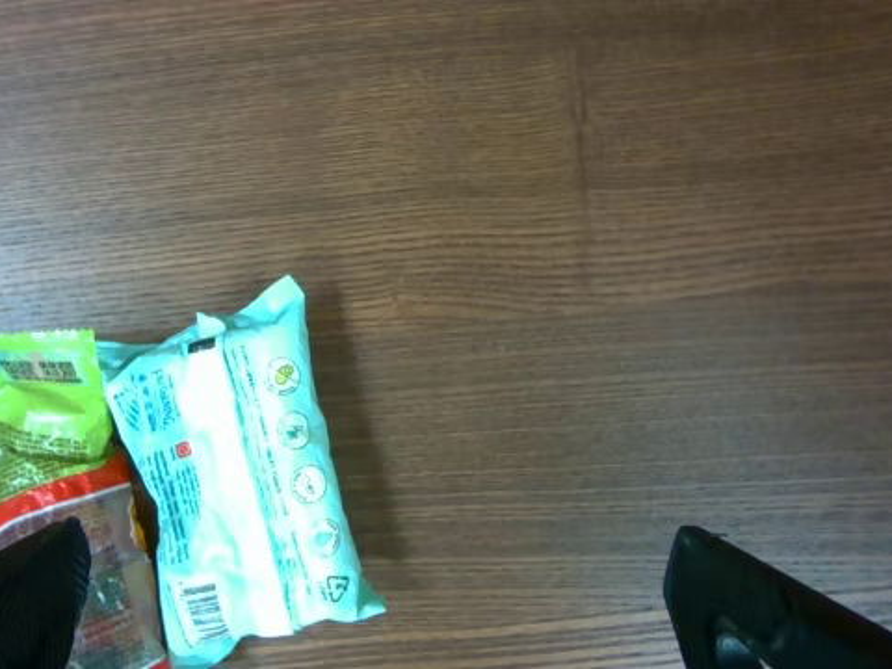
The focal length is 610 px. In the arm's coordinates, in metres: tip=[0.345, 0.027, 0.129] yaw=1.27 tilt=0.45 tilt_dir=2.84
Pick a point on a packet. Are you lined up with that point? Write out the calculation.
Packet: pixel (210, 396)
Spot straight below the gripper: (378, 431)
Offset right in the picture ≈ -0.058 m
Offset up in the picture ≈ 0.015 m
Picture right, in the arm's axes = (cos(yaw), sin(yaw)) = (cos(1.27), sin(1.27)) = (0.296, 0.955)
Picture up, in the arm's axes = (-sin(yaw), cos(yaw)) = (-0.955, 0.296)
Move = offset right * picture right + offset up * picture up = -0.058 * (0.296, 0.955) + 0.015 * (-0.955, 0.296) = (-0.031, -0.051) m
New position = tip + move = (0.345, 0.027) + (-0.031, -0.051) = (0.314, -0.024) m
Length of the move = sqrt((-0.031)^2 + (-0.051)^2) = 0.060 m
Lined up (within 0.02 m)? 0.060 >= 0.02, so no
